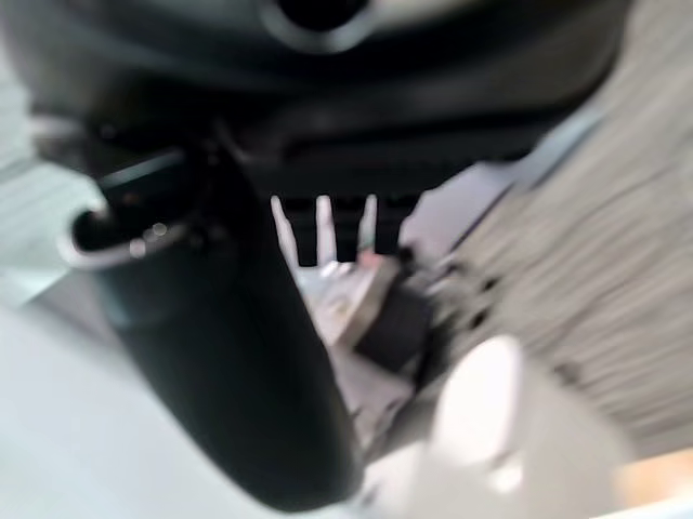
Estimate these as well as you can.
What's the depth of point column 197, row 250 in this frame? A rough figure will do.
4 centimeters.
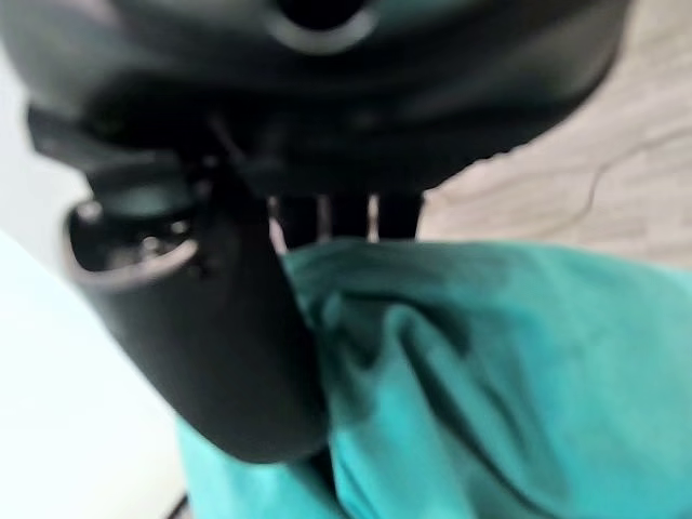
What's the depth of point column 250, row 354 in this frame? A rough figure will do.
6 centimeters.
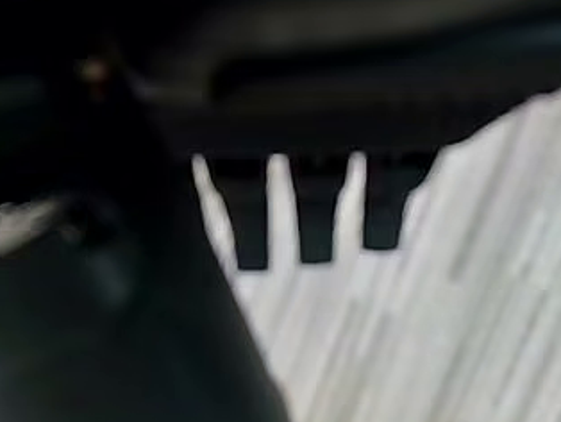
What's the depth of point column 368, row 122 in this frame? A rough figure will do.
6 centimeters.
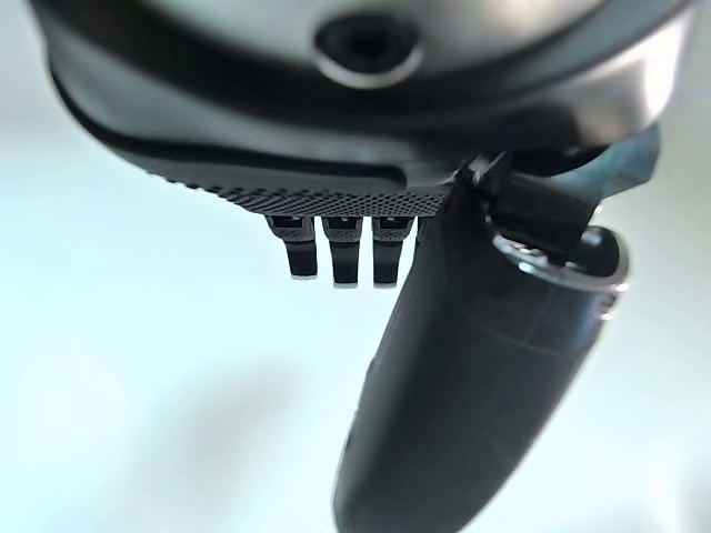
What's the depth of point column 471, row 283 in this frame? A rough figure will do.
7 centimeters.
